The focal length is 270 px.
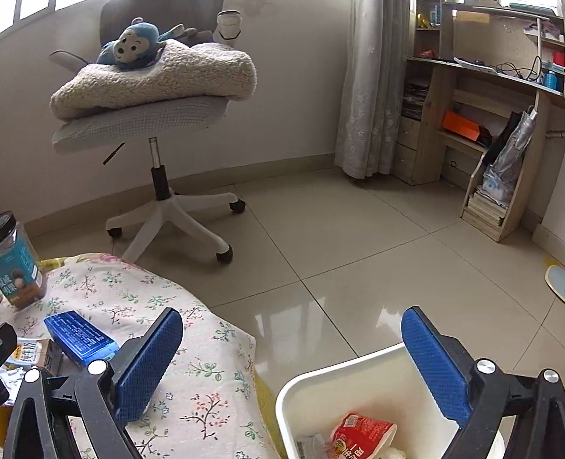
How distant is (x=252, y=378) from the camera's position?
0.329 meters

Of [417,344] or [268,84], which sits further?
[268,84]

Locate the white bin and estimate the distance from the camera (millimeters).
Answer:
(294,391), 259 millimeters

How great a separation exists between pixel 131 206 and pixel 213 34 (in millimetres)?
880

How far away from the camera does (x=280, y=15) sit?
100.5cm

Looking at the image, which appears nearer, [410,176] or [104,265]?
[104,265]

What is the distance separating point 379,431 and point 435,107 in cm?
145.2

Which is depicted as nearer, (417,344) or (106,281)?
(417,344)

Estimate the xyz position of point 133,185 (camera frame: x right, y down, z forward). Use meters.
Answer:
(-0.724, -0.216, 1.158)

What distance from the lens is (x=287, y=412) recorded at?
0.845 feet

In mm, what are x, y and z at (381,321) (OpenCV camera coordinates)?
(259, 241, 645)

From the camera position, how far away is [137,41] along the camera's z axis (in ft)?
1.502

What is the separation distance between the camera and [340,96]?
53.05 inches

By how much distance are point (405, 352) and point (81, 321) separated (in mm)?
428

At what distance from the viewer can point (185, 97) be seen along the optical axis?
0.536 m

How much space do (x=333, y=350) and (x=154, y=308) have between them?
41.3cm

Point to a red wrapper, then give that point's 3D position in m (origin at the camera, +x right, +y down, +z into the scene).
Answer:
(359, 440), at (0.122, 0.346, 0.330)

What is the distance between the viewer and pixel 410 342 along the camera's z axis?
0.095 meters

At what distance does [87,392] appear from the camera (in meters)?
0.052
